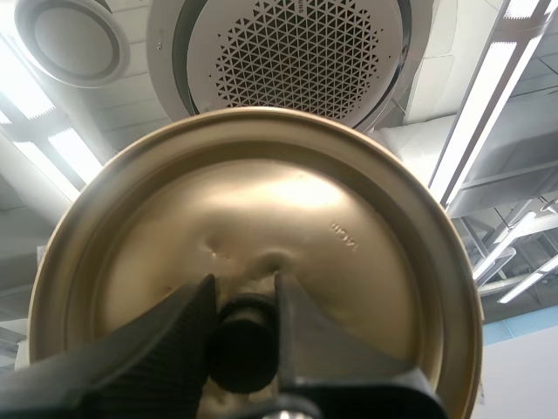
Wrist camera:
Out of the surface at (533, 35) and the surface at (294, 57), the one further from the camera is the surface at (533, 35).
A straight line from the surface at (198, 53) to the surface at (294, 57) would be 0.253 meters long.
The distance between the camera and the surface at (13, 67) comes out to 0.952 meters.
Seen from the camera, the surface at (421, 134) lies at a depth of 1.797 meters.
Seen from the camera, the surface at (437, 188) lies at a depth of 1.606 meters.
The distance of the surface at (13, 67) from the surface at (44, 207) is about 0.887 meters.
